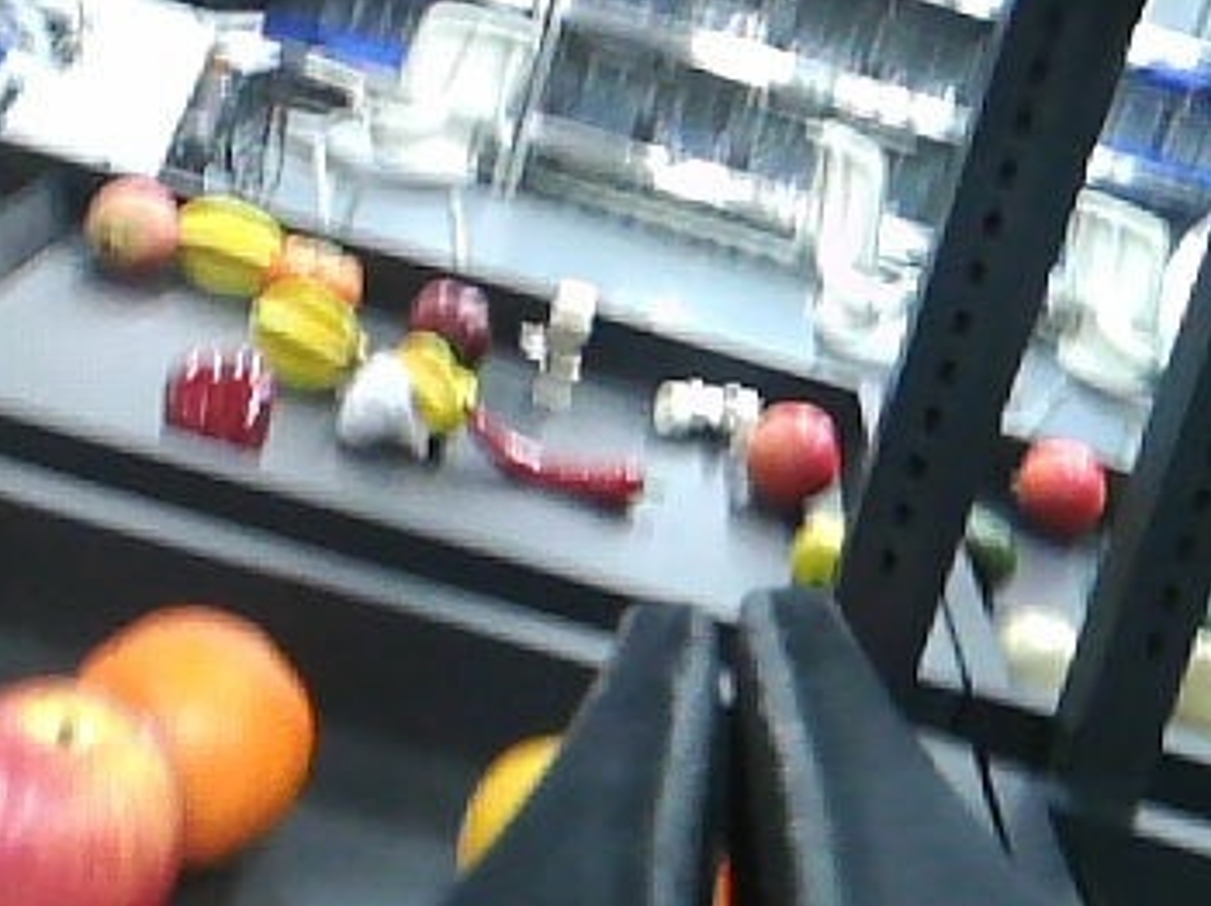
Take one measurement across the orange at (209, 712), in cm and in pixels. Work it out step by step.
Physical size ≈ 9.8 cm
Edge pixels: (153, 613), (273, 824)
Size in pixels = √((273 − 153)² + (824 − 613)²) = 243 px
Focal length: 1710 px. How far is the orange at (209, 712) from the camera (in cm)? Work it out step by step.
Depth = focal length × physical size ÷ size in pixels = 1710 × 9.8 ÷ 243 = 69.0 cm
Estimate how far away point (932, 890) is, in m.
0.08
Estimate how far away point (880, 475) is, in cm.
82.6
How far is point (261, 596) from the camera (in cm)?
81.7
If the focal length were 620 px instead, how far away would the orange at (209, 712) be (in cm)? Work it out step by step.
Depth = focal length × physical size ÷ size in pixels = 620 × 9.8 ÷ 243 = 25.0 cm
